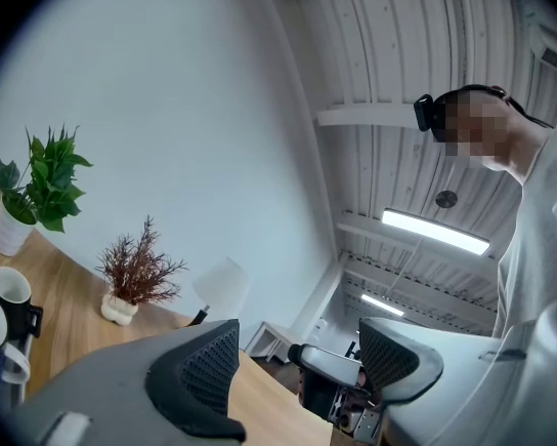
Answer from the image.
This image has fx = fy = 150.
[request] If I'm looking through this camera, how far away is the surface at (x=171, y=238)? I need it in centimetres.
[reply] roughly 90.0cm
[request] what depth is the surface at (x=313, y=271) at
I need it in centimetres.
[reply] roughly 233.8cm
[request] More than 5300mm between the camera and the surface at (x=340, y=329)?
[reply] no
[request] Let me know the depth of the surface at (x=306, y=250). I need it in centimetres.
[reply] roughly 205.6cm
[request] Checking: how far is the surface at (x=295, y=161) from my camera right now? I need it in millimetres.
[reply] roughly 1555mm
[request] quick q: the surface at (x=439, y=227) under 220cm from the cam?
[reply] yes
